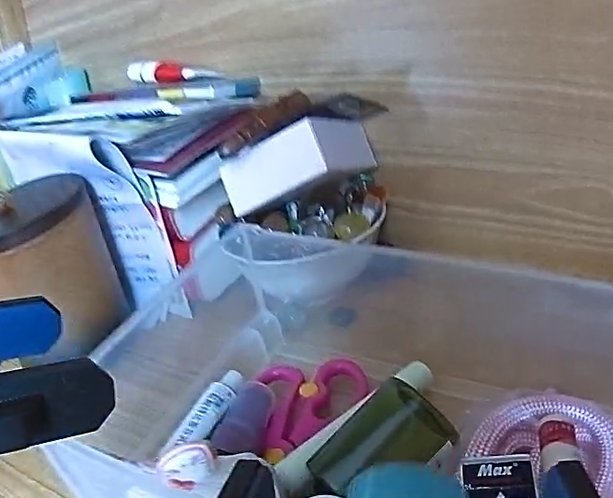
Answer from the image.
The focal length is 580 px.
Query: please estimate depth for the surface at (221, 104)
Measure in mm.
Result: 349 millimetres.
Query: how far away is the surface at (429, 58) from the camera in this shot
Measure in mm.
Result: 336 millimetres.
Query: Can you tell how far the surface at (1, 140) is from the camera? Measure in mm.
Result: 354 millimetres.
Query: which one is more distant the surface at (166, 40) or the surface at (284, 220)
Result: The surface at (166, 40).
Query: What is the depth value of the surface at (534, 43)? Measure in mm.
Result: 297 millimetres.
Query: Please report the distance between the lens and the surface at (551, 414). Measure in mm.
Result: 216 millimetres.
